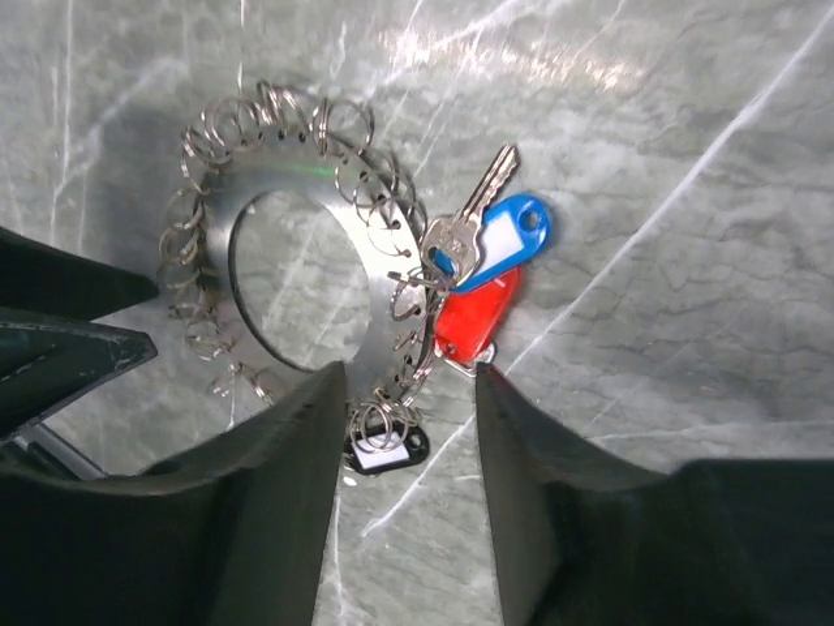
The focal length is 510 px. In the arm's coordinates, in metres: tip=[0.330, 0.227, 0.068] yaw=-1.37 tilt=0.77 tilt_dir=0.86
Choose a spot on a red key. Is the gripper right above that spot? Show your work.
Red key: at (471, 316)
Where the gripper would land: (481, 327)
Error right in the picture ≈ -0.004 m
Error up in the picture ≈ 0.004 m
Picture right, in the arm's axes = (cos(yaw), sin(yaw)) = (cos(-1.37), sin(-1.37)) = (0.199, -0.980)
Picture up, in the arm's axes = (-sin(yaw), cos(yaw)) = (0.980, 0.199)
Move = error right * picture right + error up * picture up = -0.004 * (0.199, -0.980) + 0.004 * (0.980, 0.199) = (0.003, 0.005) m
Target = tip + move = (0.330, 0.227) + (0.003, 0.005) = (0.333, 0.232) m
Distance to move = sqrt(0.003^2 + 0.005^2) = 0.006 m
Lined up (within 0.02 m)? 0.006 < 0.02, so yes
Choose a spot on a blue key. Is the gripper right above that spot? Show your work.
Blue key: at (514, 235)
Where the gripper would land: (481, 327)
Error right in the picture ≈ 0.010 m
Error up in the picture ≈ 0.035 m
Picture right, in the arm's axes = (cos(yaw), sin(yaw)) = (cos(-1.37), sin(-1.37)) = (0.199, -0.980)
Picture up, in the arm's axes = (-sin(yaw), cos(yaw)) = (0.980, 0.199)
Move = error right * picture right + error up * picture up = 0.010 * (0.199, -0.980) + 0.035 * (0.980, 0.199) = (0.036, -0.003) m
Target = tip + move = (0.330, 0.227) + (0.036, -0.003) = (0.366, 0.224) m
Distance to move = sqrt(0.036^2 + (-0.003)^2) = 0.036 m
Lined up (within 0.02 m)? 0.036 >= 0.02, so no
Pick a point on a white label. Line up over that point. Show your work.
White label: at (369, 459)
Where the gripper would land: (481, 327)
Error right in the picture ≈ -0.058 m
Error up in the picture ≈ -0.079 m
Picture right, in the arm's axes = (cos(yaw), sin(yaw)) = (cos(-1.37), sin(-1.37)) = (0.199, -0.980)
Picture up, in the arm's axes = (-sin(yaw), cos(yaw)) = (0.980, 0.199)
Move = error right * picture right + error up * picture up = -0.058 * (0.199, -0.980) + (-0.079) * (0.980, 0.199) = (-0.089, 0.041) m
Target = tip + move = (0.330, 0.227) + (-0.089, 0.041) = (0.241, 0.268) m
Distance to move = sqrt((-0.089)^2 + 0.041^2) = 0.098 m
Lined up before the move (within 0.02 m)? 0.098 >= 0.02, so no
